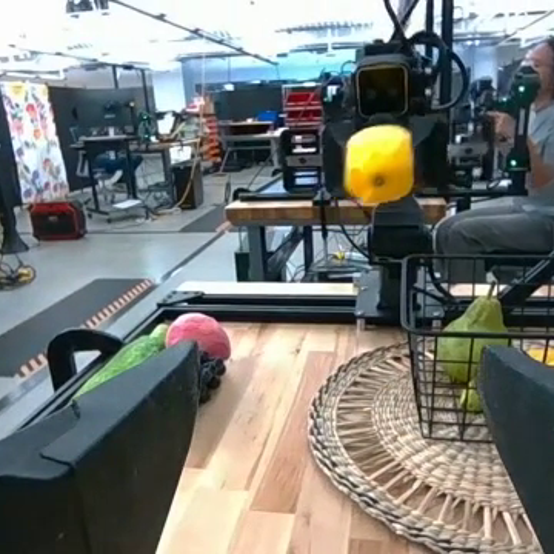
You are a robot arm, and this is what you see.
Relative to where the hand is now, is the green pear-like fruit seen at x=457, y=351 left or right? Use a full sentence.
With the gripper as reference, the green pear-like fruit seen at x=457, y=351 sits to the right.
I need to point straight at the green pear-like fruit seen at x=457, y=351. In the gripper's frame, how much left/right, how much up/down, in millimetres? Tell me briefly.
Move 141 mm to the right and 180 mm down.
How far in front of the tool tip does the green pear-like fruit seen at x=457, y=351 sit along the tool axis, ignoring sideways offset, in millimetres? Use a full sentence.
Moving straight along its axis, the tool tip reaches the level of the green pear-like fruit seen at x=457, y=351 after 347 mm.
